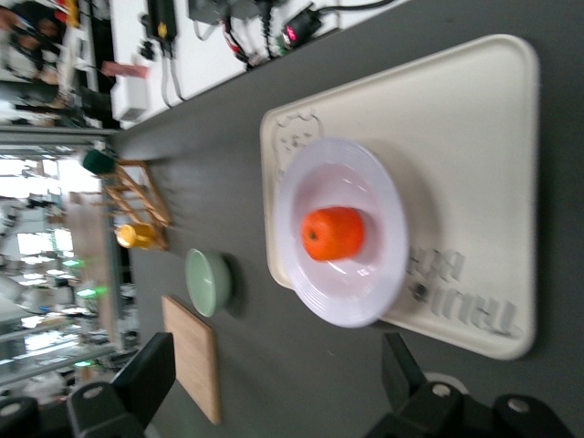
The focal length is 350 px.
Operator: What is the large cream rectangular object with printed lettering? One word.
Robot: Tray
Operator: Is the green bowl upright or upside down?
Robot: Upright
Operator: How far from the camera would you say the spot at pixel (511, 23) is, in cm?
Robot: 27.6 centimetres
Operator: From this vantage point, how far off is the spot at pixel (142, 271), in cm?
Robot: 130.1 centimetres
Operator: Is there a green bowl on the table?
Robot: Yes, there is a green bowl on the table.
